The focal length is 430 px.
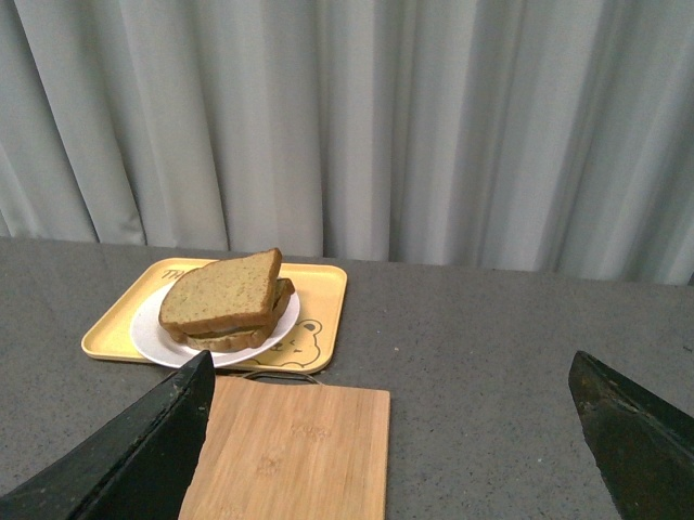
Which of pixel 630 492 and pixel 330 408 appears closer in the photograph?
pixel 630 492

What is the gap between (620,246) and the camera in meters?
0.648

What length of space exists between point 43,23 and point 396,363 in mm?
634

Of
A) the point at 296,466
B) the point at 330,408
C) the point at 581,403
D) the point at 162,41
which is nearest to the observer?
the point at 581,403

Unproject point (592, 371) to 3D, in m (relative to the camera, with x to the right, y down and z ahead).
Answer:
(0.053, 0.023, 0.092)

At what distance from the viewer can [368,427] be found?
0.410m

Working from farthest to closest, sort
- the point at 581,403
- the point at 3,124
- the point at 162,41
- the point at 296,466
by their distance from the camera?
1. the point at 3,124
2. the point at 162,41
3. the point at 296,466
4. the point at 581,403

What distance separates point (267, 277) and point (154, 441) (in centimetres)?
44.1

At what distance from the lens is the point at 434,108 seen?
61.4 cm

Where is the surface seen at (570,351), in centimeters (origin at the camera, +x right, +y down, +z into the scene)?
(27.1, 10.5, 52.2)

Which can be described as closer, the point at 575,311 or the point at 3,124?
the point at 575,311

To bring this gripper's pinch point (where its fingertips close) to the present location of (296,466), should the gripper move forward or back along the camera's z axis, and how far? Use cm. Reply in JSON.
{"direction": "forward", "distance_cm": 27.4}

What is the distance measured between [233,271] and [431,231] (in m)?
0.328

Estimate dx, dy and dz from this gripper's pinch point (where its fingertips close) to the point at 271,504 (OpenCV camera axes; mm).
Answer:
(-69, 169, 243)

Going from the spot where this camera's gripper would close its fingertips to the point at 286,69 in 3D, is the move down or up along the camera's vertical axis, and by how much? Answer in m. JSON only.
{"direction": "up", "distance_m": 0.285}

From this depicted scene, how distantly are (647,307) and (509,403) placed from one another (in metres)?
0.309

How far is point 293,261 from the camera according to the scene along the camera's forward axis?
71.6cm

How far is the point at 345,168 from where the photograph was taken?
660 millimetres

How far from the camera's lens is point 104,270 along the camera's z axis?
69.7 centimetres

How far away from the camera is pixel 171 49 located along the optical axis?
0.569m

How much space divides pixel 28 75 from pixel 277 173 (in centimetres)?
38.3

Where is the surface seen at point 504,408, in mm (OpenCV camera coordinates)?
(163, 149, 446)

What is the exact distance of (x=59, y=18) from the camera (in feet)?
1.861

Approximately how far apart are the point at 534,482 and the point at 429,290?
12.20 inches

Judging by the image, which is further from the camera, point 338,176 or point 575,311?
point 338,176

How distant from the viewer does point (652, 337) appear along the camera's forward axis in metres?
0.545

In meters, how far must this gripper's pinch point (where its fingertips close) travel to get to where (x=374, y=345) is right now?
0.442
